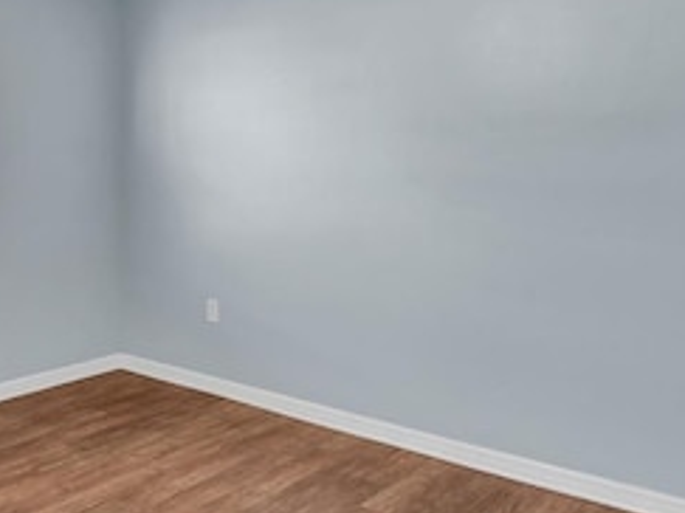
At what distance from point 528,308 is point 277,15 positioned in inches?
71.8

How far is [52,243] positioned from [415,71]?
2198 millimetres

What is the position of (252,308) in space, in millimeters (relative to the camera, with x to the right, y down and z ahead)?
(-490, 260, 4014)

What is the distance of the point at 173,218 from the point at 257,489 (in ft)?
5.76

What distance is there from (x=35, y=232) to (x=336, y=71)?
6.09 feet

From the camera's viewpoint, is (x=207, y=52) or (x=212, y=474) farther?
(x=207, y=52)

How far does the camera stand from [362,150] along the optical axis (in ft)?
11.7

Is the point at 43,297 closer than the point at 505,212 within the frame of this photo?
No

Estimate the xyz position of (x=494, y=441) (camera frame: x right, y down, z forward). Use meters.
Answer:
(0.59, 0.73, 3.37)

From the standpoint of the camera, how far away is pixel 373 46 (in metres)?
3.47

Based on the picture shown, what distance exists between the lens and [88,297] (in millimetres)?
4343

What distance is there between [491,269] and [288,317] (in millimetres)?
1090

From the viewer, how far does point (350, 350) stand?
371cm

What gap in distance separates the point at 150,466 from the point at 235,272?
1.19 meters

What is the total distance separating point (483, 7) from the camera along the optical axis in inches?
125

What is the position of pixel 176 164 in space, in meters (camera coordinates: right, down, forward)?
(-0.96, -0.52, 4.23)

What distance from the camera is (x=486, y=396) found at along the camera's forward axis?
133 inches

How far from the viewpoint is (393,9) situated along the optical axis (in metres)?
3.40

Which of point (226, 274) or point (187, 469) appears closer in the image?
point (187, 469)

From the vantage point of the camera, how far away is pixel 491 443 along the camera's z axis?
3.38 m

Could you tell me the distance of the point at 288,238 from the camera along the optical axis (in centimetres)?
385
